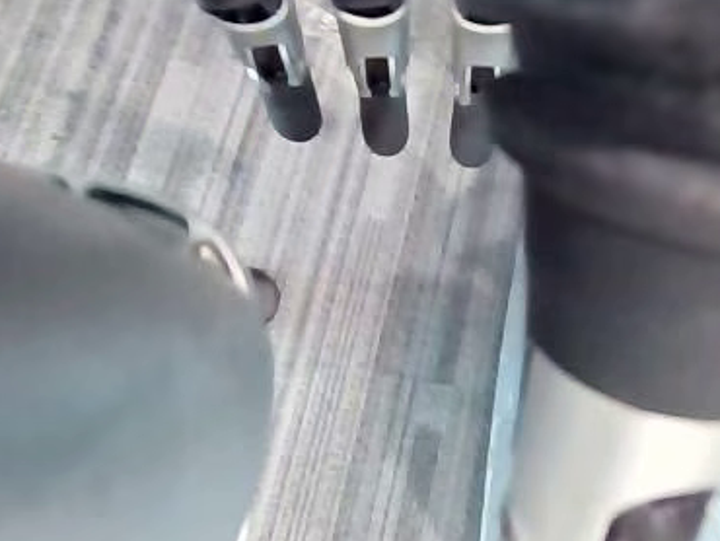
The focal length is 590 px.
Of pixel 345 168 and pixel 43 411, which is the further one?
pixel 345 168

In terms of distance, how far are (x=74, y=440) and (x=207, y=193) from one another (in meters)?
0.529

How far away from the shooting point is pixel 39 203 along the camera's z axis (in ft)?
0.303

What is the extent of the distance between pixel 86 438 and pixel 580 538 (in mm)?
65

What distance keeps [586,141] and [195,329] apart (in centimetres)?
7.8

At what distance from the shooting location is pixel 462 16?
102 millimetres

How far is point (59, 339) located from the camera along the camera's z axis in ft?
0.286

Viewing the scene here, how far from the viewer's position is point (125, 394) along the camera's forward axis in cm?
9.2

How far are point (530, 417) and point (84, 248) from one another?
7.0 centimetres

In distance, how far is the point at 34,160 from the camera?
568 mm

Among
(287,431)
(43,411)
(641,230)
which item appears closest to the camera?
(641,230)

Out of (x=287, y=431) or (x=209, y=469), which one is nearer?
(x=209, y=469)

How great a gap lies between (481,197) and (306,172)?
0.643 feet

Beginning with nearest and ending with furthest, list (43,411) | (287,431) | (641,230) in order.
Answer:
1. (641,230)
2. (43,411)
3. (287,431)

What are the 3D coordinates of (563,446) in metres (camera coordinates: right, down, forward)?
(0.019, 0.017, 0.055)

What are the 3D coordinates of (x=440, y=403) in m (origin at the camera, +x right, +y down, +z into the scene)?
(0.085, 0.138, 0.610)

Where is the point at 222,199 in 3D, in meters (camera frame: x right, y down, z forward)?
(-0.131, -0.070, 0.596)

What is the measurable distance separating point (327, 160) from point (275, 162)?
53 mm

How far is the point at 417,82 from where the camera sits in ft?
2.161

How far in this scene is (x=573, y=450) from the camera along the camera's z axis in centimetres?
5.4

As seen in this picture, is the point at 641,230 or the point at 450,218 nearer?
the point at 641,230

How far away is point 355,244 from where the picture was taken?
0.616 metres

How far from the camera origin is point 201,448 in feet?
0.328
